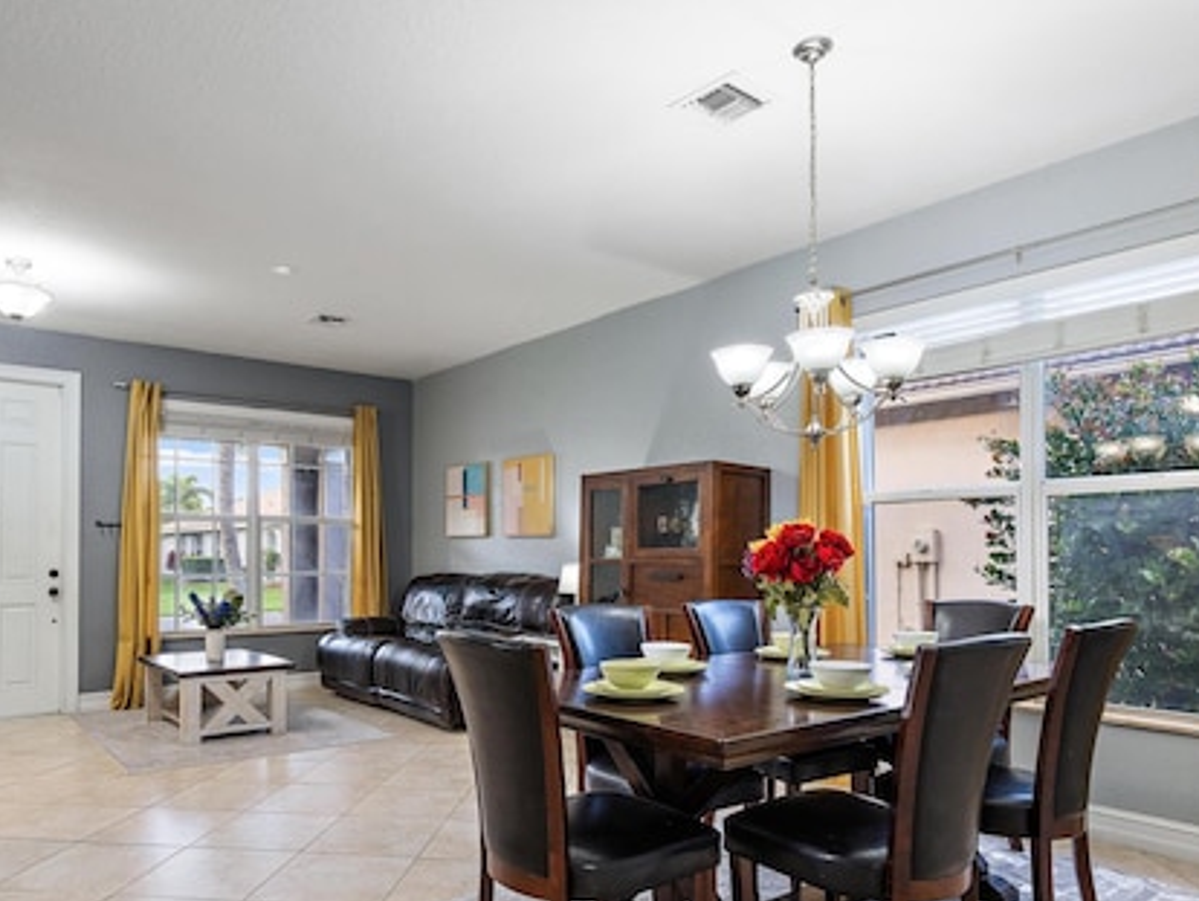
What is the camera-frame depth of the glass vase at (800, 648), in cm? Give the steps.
Edges: (802, 606), (802, 678)
Physical size parallel to the image plane ~ 21.3 cm
Size in pixels = 678 - 606 = 72 px
Focal length ~ 890 px
Distance = focal length * physical size / size in pixels = 890 * 21.3 / 72 = 263.3 cm
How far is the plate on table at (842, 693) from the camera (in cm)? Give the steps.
Edges: (785, 688), (886, 693)
Physical size parallel to the image plane ~ 24.6 cm
Size in pixels = sqrt((886 - 785)**2 + (693 - 688)**2) = 101 px
Distance = focal length * physical size / size in pixels = 890 * 24.6 / 101 = 216.8 cm
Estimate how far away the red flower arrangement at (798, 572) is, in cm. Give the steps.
Edges: (743, 558), (853, 558)
Physical size parallel to the image plane ~ 31.1 cm
Size in pixels = 853 - 743 = 110 px
Distance = focal length * physical size / size in pixels = 890 * 31.1 / 110 = 251.6 cm
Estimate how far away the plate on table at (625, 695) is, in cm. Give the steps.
Edges: (582, 690), (686, 692)
Physical size parallel to the image plane ~ 25.1 cm
Size in pixels = sqrt((686 - 582)**2 + (692 - 690)**2) = 104 px
Distance = focal length * physical size / size in pixels = 890 * 25.1 / 104 = 214.8 cm
